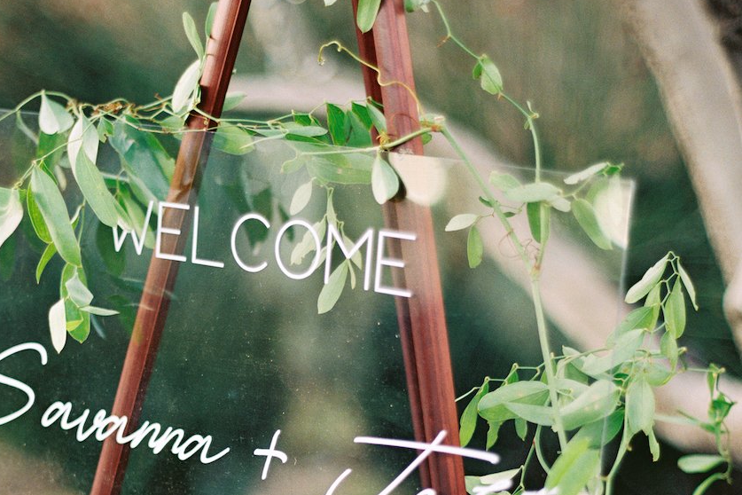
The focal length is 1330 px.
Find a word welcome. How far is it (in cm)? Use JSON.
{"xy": [278, 240], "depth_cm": 123.4}
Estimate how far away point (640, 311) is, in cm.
119.2
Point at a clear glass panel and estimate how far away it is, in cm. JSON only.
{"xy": [256, 465], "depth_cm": 127.6}
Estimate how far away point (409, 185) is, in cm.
116.1
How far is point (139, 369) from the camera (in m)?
1.306
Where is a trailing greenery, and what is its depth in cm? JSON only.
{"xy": [360, 153], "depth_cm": 116.9}
